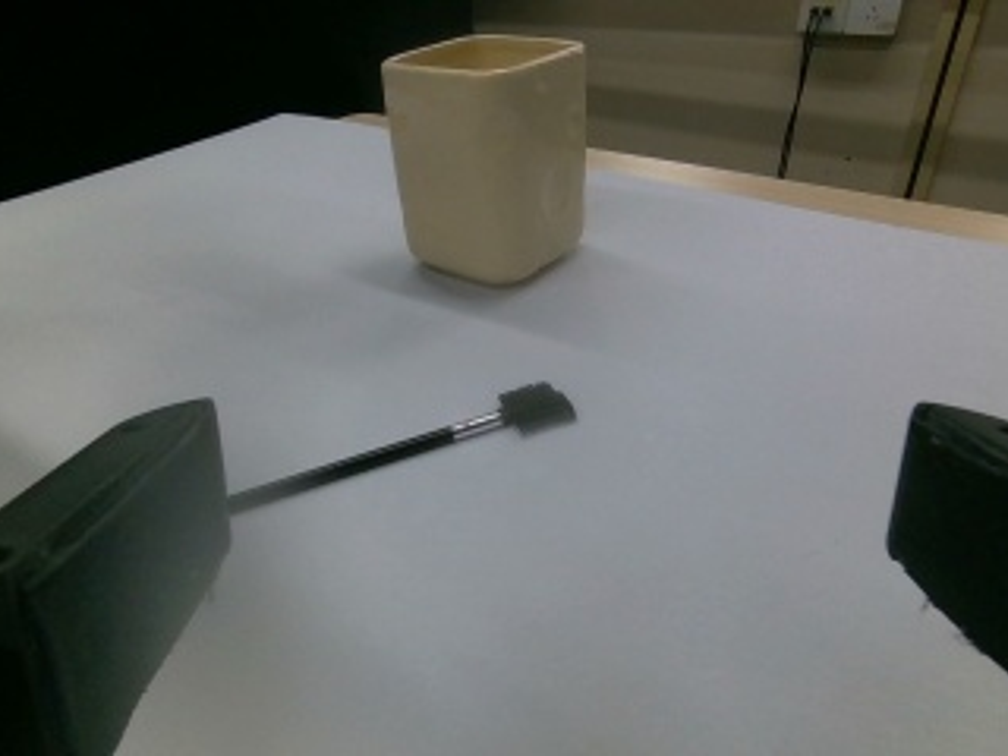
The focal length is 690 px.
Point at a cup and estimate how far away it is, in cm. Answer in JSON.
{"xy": [489, 149], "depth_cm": 31.8}
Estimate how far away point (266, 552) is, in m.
0.228
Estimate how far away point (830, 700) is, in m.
0.174
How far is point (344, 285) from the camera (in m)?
0.384
